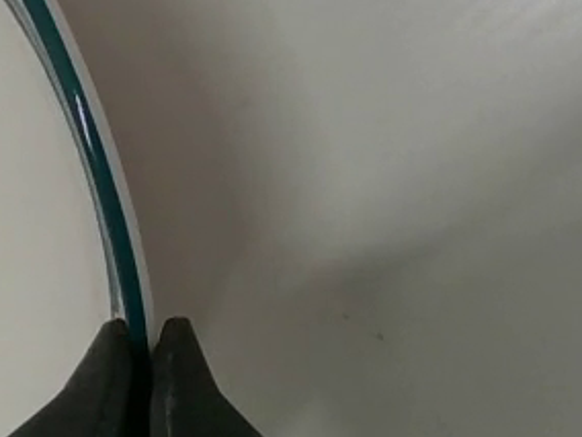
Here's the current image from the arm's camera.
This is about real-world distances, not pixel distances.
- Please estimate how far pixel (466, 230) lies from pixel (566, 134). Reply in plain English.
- The segment joining pixel (466, 230) and pixel (566, 134) has a length of 2.3 cm.
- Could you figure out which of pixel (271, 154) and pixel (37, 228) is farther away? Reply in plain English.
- Of pixel (271, 154) and pixel (37, 228), the one with the larger depth is pixel (37, 228).
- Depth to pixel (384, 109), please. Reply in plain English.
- From the lens, pixel (384, 109) is about 14.3 cm away.
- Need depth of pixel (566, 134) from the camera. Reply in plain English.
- Looking through the camera, pixel (566, 134) is about 13.1 cm away.
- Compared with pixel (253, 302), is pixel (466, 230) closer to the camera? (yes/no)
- yes
